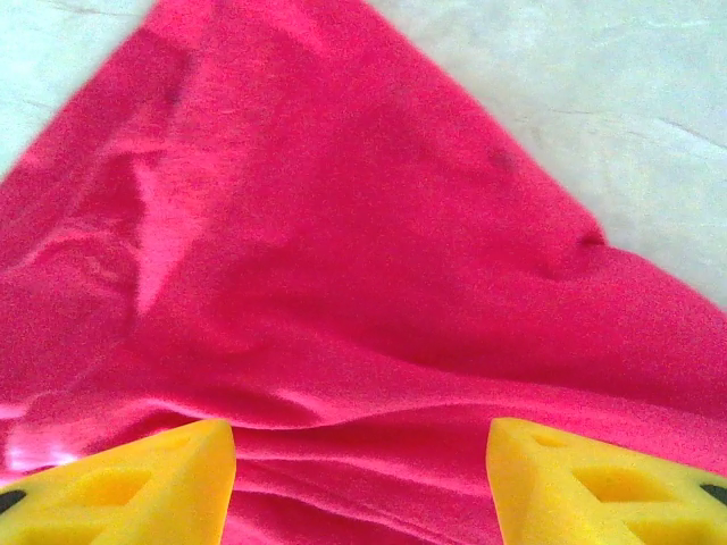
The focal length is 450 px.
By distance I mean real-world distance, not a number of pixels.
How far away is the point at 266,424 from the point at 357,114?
0.324 feet

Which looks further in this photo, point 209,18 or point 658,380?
point 658,380

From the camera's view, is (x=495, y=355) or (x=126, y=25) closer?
(x=126, y=25)

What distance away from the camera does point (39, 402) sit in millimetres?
138

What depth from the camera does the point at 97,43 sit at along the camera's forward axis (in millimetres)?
122

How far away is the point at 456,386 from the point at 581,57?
10.8cm

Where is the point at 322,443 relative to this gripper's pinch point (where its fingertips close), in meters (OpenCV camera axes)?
(-0.012, 0.020, 0.052)

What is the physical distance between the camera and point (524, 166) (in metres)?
0.135

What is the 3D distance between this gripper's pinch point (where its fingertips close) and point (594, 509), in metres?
0.046

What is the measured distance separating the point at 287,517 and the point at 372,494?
31mm

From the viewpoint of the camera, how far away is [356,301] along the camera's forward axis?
142 millimetres

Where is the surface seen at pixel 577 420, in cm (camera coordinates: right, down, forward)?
(7.4, 4.9, 14.8)

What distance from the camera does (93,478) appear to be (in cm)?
6.9

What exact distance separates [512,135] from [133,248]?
0.393ft

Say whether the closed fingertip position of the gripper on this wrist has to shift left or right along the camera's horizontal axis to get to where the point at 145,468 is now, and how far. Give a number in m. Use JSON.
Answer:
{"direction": "left", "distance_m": 0.034}

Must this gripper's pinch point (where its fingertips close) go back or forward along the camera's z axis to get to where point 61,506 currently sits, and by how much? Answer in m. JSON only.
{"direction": "back", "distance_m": 0.032}

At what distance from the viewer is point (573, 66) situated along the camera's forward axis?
0.131 meters

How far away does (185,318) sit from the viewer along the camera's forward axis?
138 millimetres

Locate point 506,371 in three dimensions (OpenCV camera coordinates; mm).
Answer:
(49, 32, 147)

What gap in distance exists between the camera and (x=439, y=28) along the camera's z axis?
0.127m

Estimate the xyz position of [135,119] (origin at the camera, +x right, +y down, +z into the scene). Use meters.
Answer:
(-0.063, -0.044, 0.126)

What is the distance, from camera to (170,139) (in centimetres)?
12.6

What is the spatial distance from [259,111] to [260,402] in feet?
0.289

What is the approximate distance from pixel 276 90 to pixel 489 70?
0.062 m
